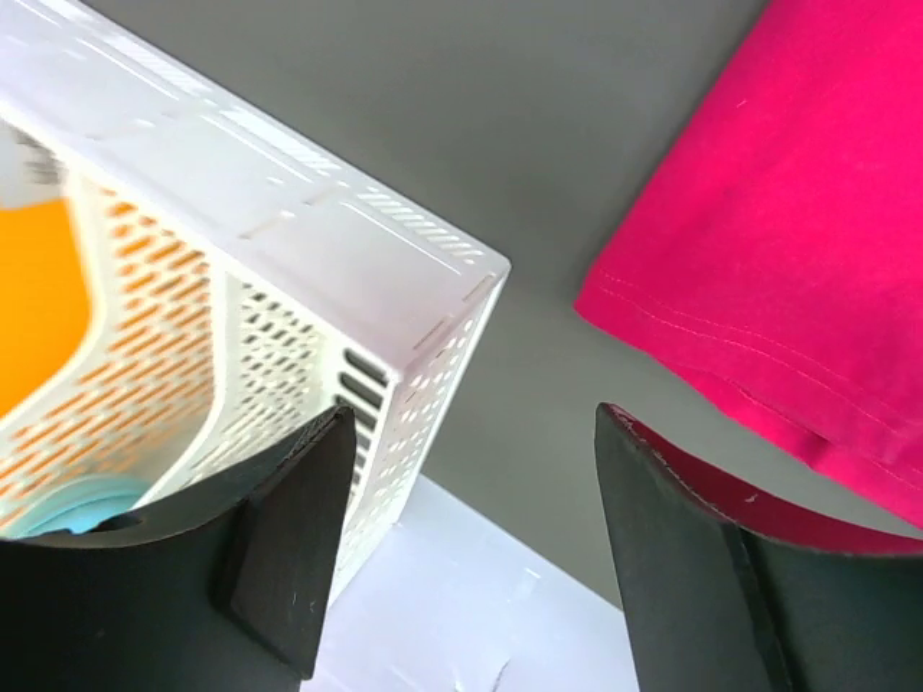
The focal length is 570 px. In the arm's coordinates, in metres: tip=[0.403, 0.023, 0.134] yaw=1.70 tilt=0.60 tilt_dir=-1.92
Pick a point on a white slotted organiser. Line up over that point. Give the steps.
White slotted organiser: pixel (247, 245)
Spot straight below the gripper: (608, 270)
Error right in the image ≈ -0.114 m
Error up in the image ≈ 0.014 m
Image right, in the arm's axes = (cos(yaw), sin(yaw)) = (cos(1.70), sin(1.70)) = (-0.129, 0.992)
Image up, in the arm's axes = (-sin(yaw), cos(yaw)) = (-0.992, -0.129)
Move = error right × image right + error up × image up = -0.114 × (-0.129, 0.992) + 0.014 × (-0.992, -0.129) = (0.001, -0.115) m
New position = tip + move = (0.403, 0.023) + (0.001, -0.115) = (0.404, -0.092) m
Length of the move = √(0.001² + (-0.115)²) = 0.115 m
Lined up before the move (within 0.02 m)? 0.115 ≥ 0.02, so no
